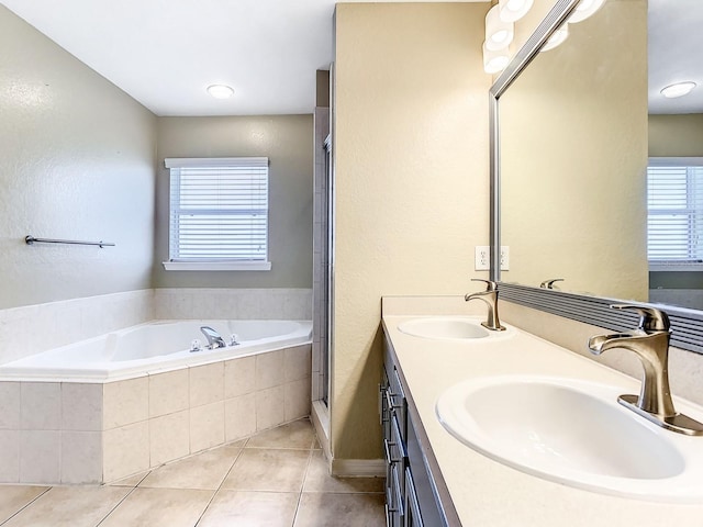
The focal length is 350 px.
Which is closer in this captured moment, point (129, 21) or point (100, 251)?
point (129, 21)

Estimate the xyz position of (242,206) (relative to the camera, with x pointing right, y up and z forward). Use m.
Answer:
(-1.00, 0.52, 3.18)

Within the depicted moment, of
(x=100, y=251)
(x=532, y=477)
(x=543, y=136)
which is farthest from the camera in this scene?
(x=100, y=251)

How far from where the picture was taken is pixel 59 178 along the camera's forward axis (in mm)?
2148

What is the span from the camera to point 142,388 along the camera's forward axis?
1831 millimetres

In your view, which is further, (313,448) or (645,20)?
(313,448)

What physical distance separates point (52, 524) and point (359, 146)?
2154 mm

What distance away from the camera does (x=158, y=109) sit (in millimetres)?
3027

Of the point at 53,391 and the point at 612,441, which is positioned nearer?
the point at 612,441

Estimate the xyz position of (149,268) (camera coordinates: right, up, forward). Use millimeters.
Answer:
(-1796, -44, 3086)

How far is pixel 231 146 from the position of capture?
3.15 metres

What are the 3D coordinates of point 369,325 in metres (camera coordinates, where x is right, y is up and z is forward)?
(0.09, -0.31, 1.74)

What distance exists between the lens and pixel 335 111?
1724 millimetres

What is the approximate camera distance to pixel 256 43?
83.5 inches

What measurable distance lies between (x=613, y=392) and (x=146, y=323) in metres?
3.22

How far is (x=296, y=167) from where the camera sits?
316cm

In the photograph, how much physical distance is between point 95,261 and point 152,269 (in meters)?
0.66

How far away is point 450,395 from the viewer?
0.72 meters

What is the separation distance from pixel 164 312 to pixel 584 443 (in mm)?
3226

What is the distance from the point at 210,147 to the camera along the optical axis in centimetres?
315

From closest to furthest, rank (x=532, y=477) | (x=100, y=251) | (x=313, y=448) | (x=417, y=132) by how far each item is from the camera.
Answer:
1. (x=532, y=477)
2. (x=417, y=132)
3. (x=313, y=448)
4. (x=100, y=251)

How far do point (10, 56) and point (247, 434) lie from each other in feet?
8.25

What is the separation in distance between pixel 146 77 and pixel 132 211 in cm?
102
